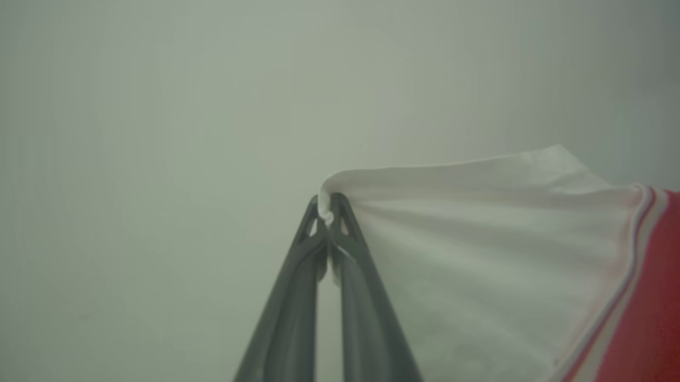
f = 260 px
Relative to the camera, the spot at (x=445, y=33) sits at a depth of 0.410 m.
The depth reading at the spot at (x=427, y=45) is 0.409 m.
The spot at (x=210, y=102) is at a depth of 0.373 m.
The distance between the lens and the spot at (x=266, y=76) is 0.381 m.
